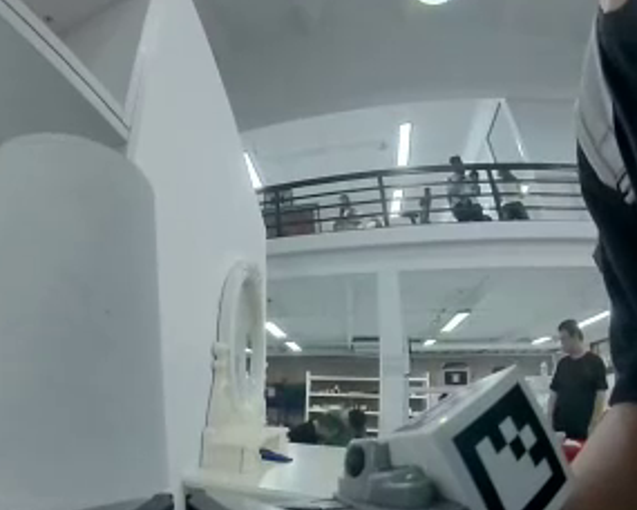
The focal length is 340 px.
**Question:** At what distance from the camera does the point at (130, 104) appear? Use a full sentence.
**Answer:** The distance from the camera to the point at (130, 104) is 0.31 metres.

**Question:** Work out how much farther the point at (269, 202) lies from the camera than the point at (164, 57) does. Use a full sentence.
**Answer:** How much farther the point at (269, 202) is than the point at (164, 57) from the camera: 3.32 metres.

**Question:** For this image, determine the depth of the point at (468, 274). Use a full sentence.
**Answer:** The z-distance from the camera to the point at (468, 274) is 3.91 metres.

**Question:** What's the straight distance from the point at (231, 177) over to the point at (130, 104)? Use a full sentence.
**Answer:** The distance separating the point at (231, 177) and the point at (130, 104) is roughly 1.21 metres.

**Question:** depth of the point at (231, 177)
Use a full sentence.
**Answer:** The point at (231, 177) has a depth from the camera of 1.49 metres.

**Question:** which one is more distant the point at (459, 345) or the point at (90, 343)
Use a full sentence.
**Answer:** Between the point at (90, 343) and the point at (459, 345), the one that lies farther from the camera is the point at (459, 345).

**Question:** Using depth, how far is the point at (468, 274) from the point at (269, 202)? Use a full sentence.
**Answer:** In the real scene, the point at (468, 274) and the point at (269, 202) are separated by 2.39 metres, point to point.

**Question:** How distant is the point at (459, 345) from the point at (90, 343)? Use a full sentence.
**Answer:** The straight-line distance between the point at (90, 343) and the point at (459, 345) is 6.09 metres.

